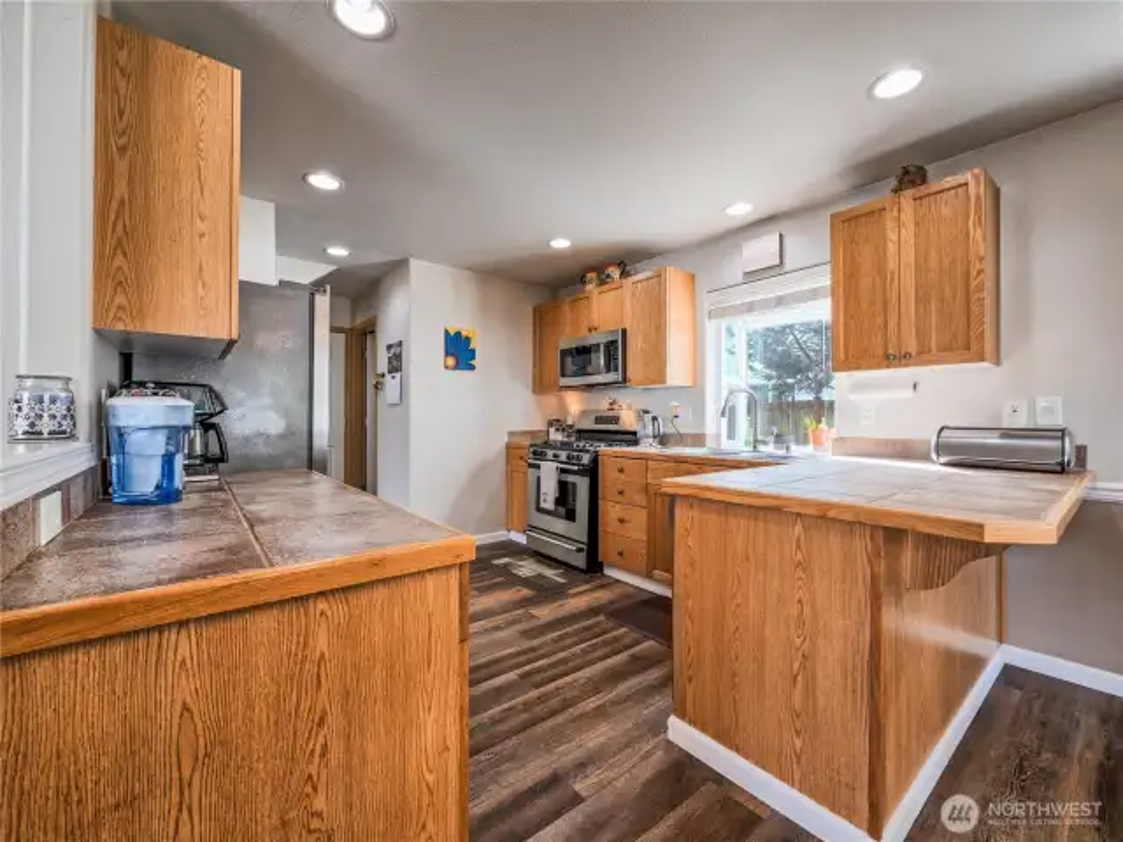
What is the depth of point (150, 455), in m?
1.229
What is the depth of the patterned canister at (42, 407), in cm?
97.7
